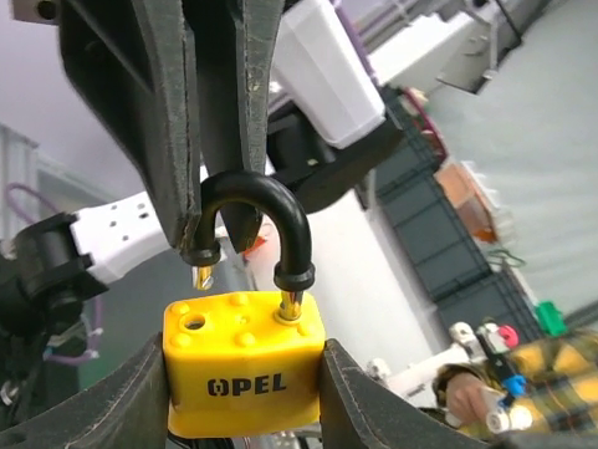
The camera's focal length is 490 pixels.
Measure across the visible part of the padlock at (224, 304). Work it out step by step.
Actual size ≈ 4.2 cm
Edge pixels: (165, 309), (311, 298)
Size in pixels = √((311 − 165)² + (309 − 298)²) = 146 px
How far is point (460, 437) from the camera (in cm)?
7.4
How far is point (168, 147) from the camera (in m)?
0.11
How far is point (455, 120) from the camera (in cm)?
259.2
